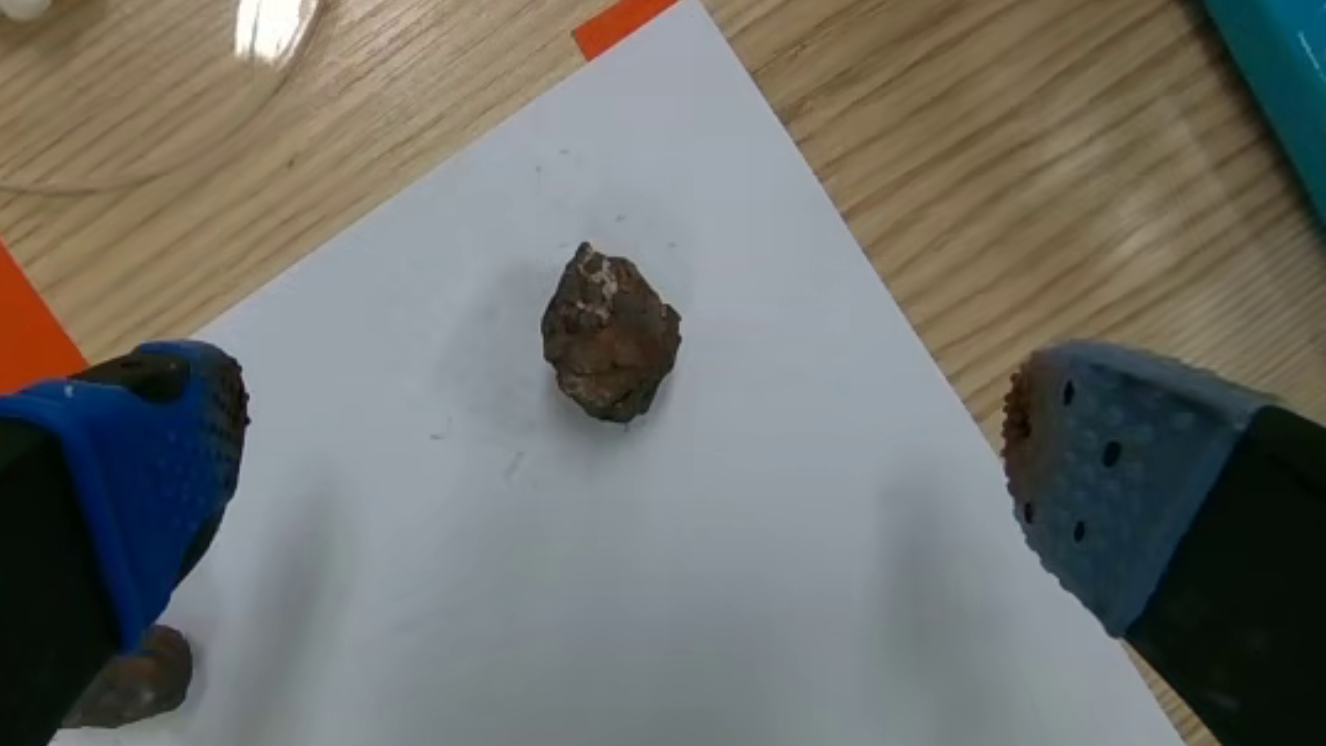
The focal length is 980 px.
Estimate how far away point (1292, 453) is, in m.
0.071
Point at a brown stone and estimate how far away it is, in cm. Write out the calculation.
Position in the image: (608, 332)
Edge pixels: (576, 403), (641, 273)
Size in the image = √((641 − 576)² + (403 − 273)²) = 145 px
Actual size ≈ 2.3 cm
Distance = focal length × actual size / size in the image = 980 × 2.3 / 145 = 15.5 cm
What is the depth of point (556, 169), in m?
0.162
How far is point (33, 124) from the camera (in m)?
0.157
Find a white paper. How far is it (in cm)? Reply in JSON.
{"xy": [561, 717], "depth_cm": 16.6}
